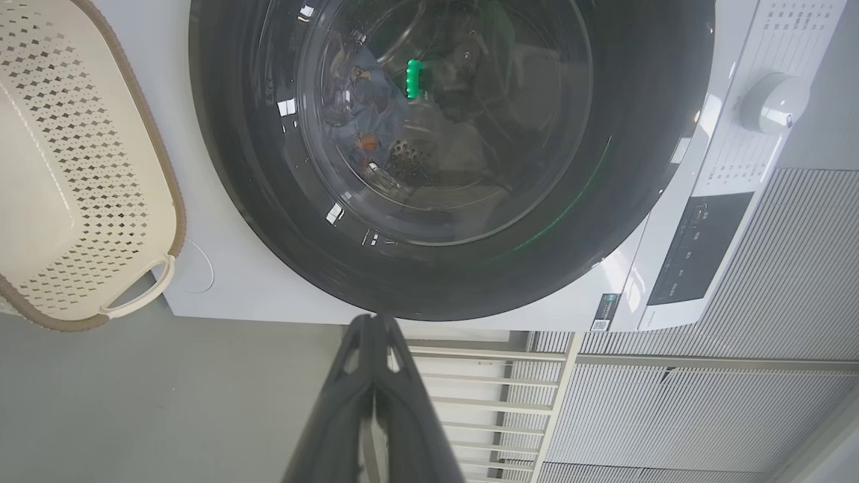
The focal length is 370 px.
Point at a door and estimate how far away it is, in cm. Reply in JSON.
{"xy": [264, 186], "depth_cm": 38.7}
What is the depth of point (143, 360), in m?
0.552
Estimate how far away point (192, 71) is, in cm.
34.8
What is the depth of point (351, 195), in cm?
43.9
